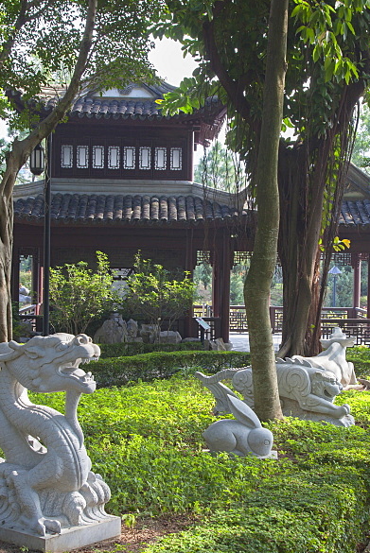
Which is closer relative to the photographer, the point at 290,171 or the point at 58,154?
the point at 290,171

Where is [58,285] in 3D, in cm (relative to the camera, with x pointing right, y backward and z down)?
(-266, -1626, 20)

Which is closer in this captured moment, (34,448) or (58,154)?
(34,448)

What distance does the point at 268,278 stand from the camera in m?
6.96

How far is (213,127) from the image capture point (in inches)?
848

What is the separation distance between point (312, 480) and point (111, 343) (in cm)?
1217

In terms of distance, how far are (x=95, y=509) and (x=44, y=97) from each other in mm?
16661

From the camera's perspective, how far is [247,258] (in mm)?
19668

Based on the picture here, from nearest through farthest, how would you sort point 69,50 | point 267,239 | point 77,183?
1. point 267,239
2. point 69,50
3. point 77,183

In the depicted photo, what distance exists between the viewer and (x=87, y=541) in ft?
13.1

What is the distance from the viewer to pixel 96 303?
16.0 meters

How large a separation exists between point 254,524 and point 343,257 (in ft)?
69.7

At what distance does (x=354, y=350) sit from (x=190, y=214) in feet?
18.9

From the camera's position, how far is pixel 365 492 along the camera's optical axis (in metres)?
5.02

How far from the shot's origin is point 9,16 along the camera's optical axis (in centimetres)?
970

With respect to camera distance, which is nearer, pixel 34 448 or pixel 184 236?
pixel 34 448

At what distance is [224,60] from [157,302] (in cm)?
687

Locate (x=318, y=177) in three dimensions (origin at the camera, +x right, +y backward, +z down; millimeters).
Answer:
(1974, -11226, -1469)

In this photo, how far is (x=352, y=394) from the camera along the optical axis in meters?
9.59

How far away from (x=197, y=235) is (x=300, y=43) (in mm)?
9276

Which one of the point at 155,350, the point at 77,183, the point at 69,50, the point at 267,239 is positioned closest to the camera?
the point at 267,239

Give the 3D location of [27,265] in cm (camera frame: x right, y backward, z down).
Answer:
(-1138, -5616, -82)

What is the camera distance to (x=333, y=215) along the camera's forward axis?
11.8m
